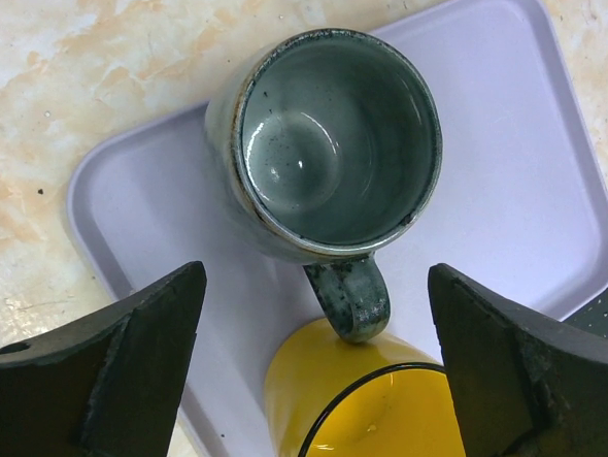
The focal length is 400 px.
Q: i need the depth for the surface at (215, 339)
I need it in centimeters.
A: It's roughly 22 centimeters from the lens.
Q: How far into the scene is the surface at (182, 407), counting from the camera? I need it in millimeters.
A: Its depth is about 215 millimeters.
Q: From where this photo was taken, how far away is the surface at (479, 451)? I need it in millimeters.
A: Close to 102 millimeters.
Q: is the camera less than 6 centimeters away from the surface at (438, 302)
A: No
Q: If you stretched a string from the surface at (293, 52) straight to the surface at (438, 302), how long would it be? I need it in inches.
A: Estimated: 4 inches.
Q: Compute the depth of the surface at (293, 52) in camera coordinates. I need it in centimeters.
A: I'd estimate 14 centimeters.
